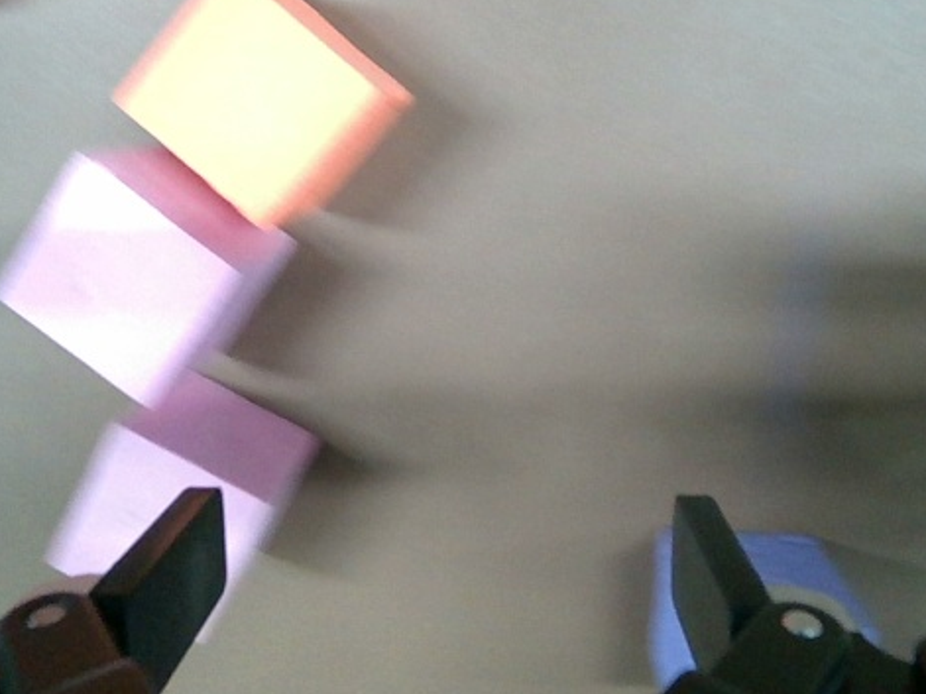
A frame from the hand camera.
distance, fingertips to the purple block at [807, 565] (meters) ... 0.184
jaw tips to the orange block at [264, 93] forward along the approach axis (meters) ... 0.080
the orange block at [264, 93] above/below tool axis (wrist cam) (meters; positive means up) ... 0.103
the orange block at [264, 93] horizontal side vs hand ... left
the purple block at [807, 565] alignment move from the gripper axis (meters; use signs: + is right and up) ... (0.126, -0.068)
